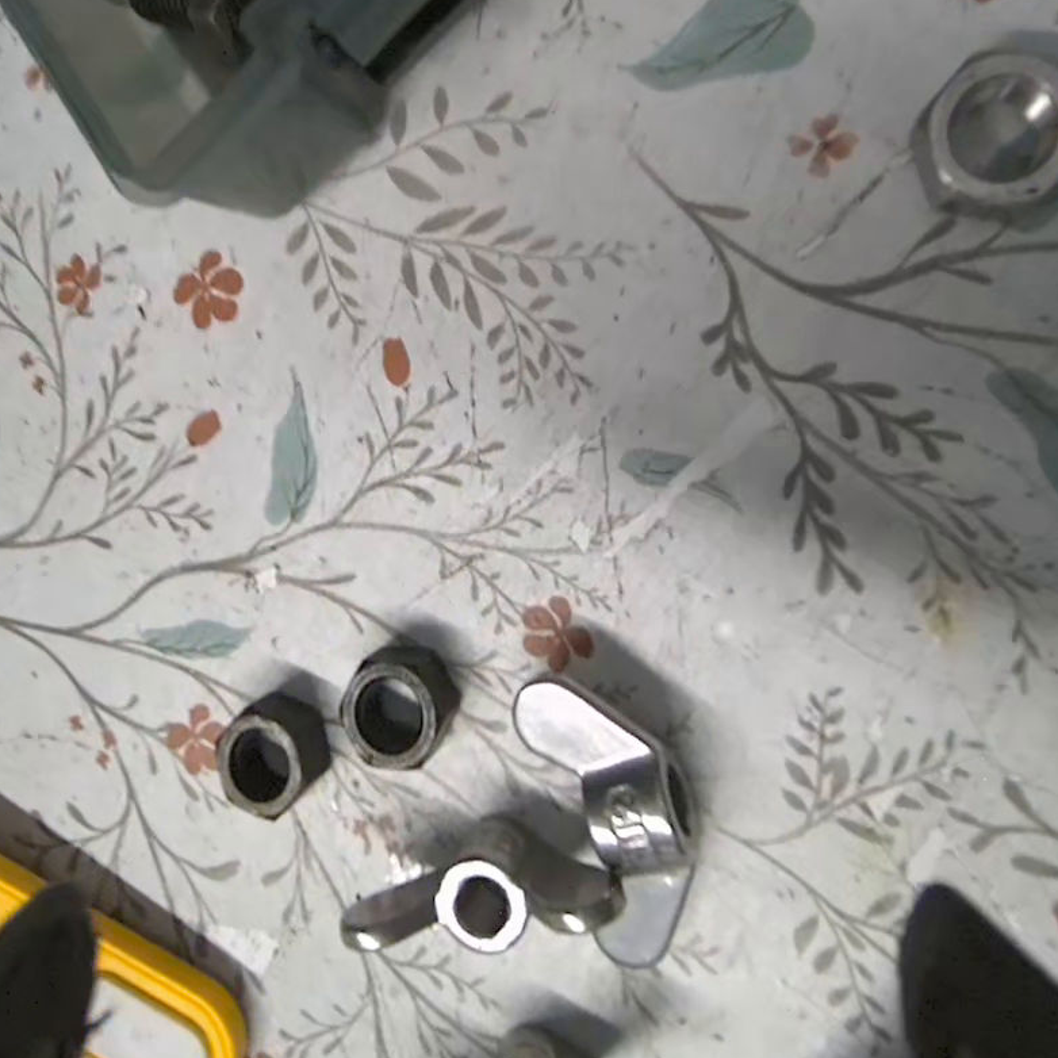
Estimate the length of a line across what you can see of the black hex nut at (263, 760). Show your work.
Actual size ≈ 2.5 cm
Edges: (228, 798), (313, 709)
Apparent size = √((313 - 228)² + (798 - 709)²) = 123 px
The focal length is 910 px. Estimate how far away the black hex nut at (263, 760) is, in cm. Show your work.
Depth = focal length × actual size / apparent size = 910 × 2.5 / 123 = 18.5 cm
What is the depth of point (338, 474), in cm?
19.8
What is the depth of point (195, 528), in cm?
20.8
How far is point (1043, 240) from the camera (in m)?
0.159
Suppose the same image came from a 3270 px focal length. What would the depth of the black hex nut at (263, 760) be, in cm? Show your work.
Depth = focal length × actual size / apparent size = 3270 × 2.5 / 123 = 66.5 cm
